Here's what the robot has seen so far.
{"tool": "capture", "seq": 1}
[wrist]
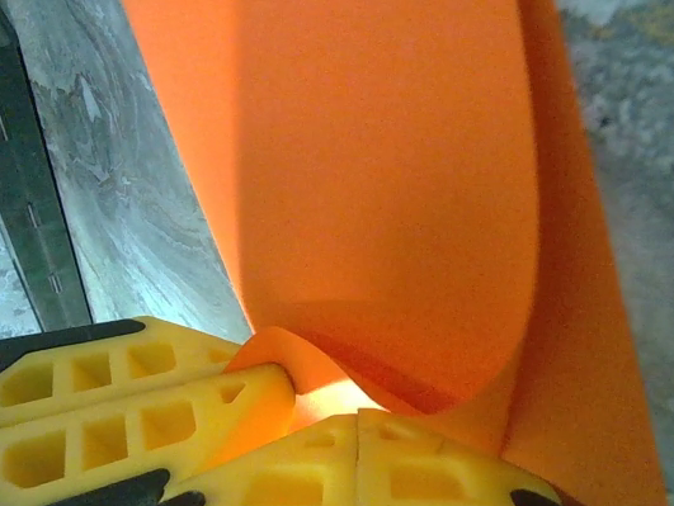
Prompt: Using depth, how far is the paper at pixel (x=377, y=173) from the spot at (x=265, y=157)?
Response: 3.1 cm

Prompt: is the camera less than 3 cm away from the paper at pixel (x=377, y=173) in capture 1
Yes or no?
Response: no

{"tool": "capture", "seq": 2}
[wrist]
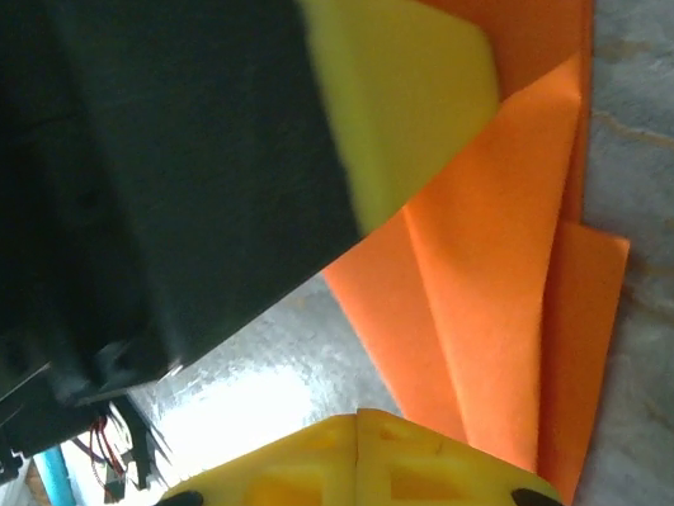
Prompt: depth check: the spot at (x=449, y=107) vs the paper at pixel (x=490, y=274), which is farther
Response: the paper at pixel (x=490, y=274)

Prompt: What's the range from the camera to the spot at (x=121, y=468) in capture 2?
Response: 40.3 cm

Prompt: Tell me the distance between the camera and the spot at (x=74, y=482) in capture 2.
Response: 73.9 cm

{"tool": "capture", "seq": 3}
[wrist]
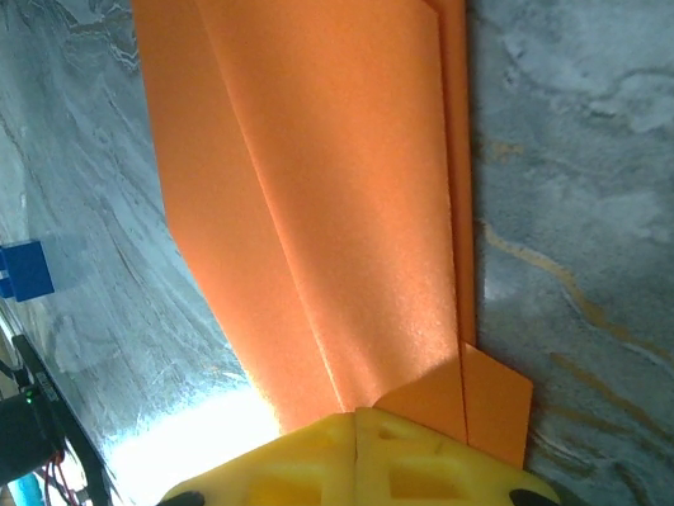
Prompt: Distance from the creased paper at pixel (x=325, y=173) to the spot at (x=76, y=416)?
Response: 36.1 cm

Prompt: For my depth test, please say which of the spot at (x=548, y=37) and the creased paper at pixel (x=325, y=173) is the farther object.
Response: the creased paper at pixel (x=325, y=173)

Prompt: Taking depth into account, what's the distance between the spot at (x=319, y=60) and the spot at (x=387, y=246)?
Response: 2.9 cm

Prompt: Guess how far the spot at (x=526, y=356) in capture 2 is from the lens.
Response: 9.5 cm

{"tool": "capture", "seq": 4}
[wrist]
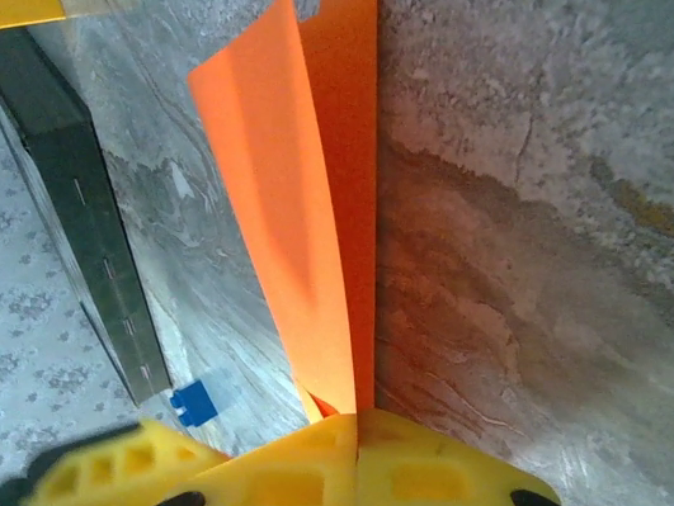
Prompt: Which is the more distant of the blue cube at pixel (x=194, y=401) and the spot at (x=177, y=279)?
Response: the blue cube at pixel (x=194, y=401)

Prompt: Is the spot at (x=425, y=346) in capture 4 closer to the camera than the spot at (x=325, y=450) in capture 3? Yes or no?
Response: no

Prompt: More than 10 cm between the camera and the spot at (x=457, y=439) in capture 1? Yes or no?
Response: no

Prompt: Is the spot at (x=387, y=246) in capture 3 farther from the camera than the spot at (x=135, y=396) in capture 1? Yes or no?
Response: no

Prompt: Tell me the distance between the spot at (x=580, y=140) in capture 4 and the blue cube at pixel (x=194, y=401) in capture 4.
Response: 38.1 cm

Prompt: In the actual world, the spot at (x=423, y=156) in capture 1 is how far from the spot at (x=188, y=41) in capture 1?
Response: 6.6 cm

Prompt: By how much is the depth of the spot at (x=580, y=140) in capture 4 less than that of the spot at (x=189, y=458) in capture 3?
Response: 12.1 cm

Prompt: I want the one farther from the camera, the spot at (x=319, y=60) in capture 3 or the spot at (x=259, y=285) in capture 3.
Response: the spot at (x=259, y=285) in capture 3

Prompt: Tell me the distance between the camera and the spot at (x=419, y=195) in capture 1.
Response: 6.5 cm

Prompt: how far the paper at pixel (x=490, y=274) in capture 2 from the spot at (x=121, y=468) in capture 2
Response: 40.5 cm

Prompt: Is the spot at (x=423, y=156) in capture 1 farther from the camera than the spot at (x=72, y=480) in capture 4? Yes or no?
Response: no

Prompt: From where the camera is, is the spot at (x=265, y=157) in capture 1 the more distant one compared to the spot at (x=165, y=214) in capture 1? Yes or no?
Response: no

